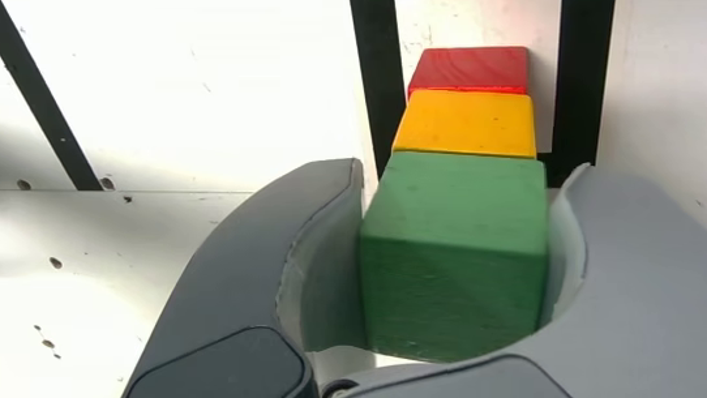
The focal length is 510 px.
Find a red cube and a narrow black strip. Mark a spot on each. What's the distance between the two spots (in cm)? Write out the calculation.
Red cube: at (471, 71), depth: about 17.9 cm
Narrow black strip: at (12, 68), depth: about 26.3 cm
Gap across the image: about 22.2 cm
Depth gap = 26.3 - 17.9 = 8.4 cm
Straight-line distance = sqrt(gap across the image^2 + depth gap^2) = sqrt(22.2^2 + 8.4^2) = 23.7 cm
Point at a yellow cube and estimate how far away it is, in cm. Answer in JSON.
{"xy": [466, 122], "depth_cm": 14.5}
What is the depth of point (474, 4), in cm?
19.2
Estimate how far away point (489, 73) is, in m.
0.175
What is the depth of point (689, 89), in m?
0.192
